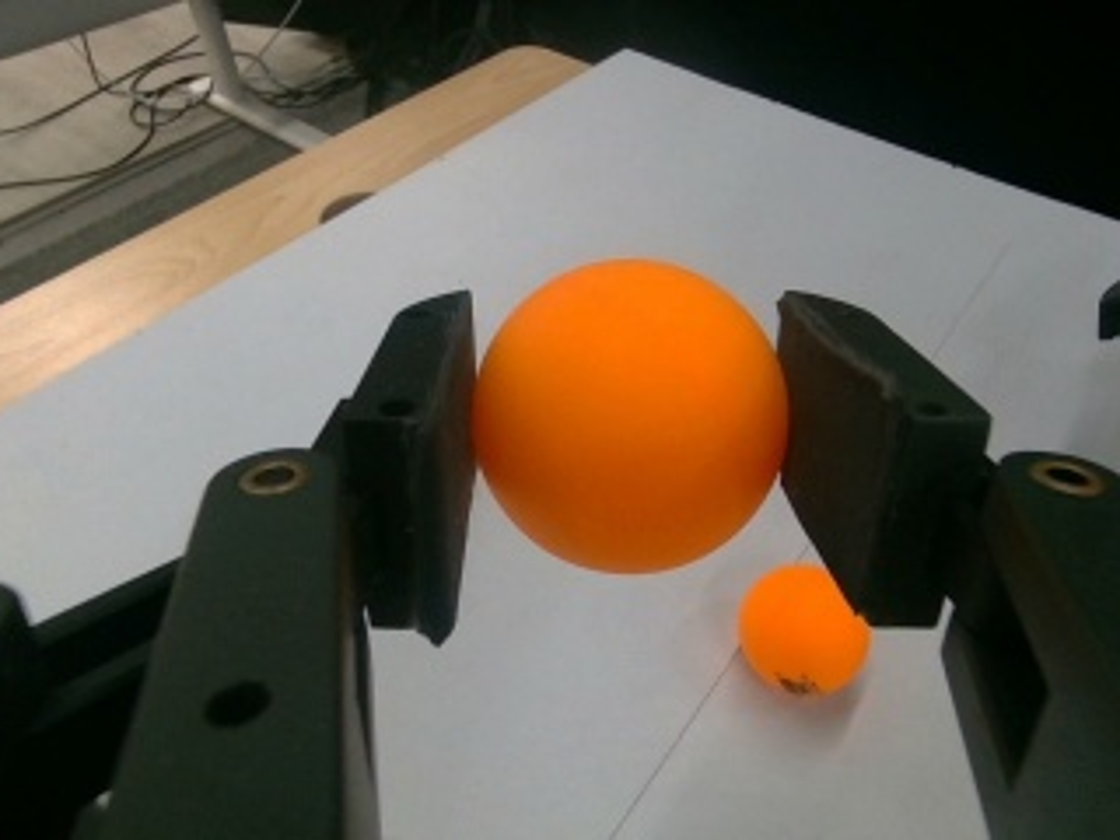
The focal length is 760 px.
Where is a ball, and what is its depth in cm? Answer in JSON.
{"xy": [803, 631], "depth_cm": 22.4}
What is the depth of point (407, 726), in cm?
23.6
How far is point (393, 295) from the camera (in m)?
0.37
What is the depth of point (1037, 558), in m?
0.07
